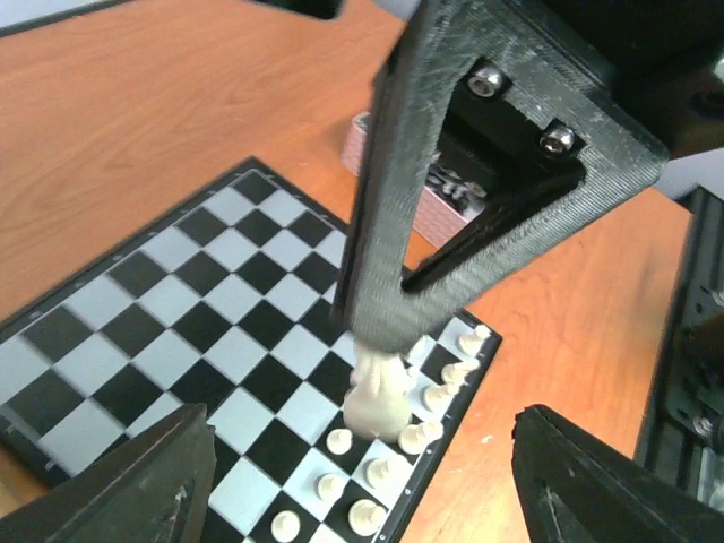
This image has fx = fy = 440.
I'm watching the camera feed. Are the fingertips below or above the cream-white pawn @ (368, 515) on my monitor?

above

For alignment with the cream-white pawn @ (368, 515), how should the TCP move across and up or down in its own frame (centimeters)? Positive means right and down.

0.3, 17.7

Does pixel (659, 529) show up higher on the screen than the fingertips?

no

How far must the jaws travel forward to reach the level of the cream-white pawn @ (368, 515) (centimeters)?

11.1

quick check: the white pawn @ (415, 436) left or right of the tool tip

right

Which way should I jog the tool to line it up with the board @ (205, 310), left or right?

left

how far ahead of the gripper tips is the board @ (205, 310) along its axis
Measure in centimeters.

20.7

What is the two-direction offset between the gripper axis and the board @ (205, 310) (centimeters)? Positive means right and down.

-11.5, 8.7

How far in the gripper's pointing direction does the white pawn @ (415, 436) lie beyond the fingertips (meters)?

0.162

